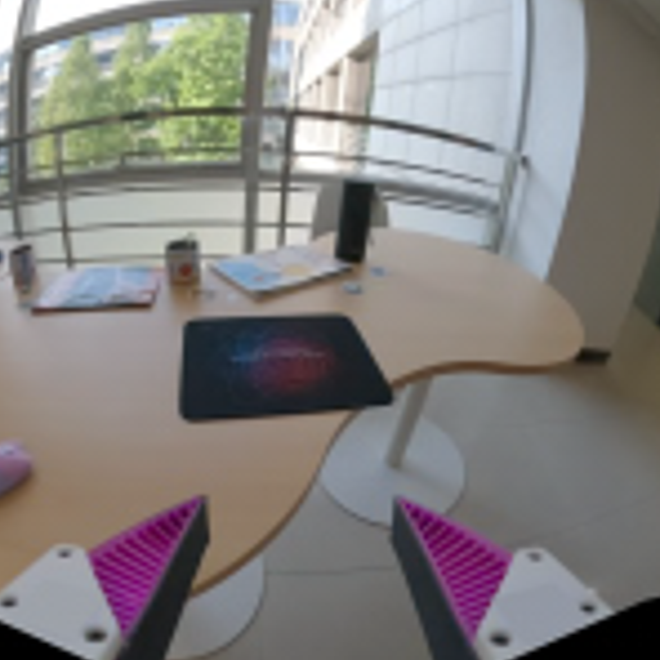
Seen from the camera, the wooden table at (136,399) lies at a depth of 0.476 m.
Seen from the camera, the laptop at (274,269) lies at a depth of 0.870 m.
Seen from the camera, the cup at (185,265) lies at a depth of 0.750 m.
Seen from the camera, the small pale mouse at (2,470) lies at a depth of 0.298 m.
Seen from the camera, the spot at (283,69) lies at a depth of 1.730 m.
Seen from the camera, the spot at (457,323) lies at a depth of 0.785 m.
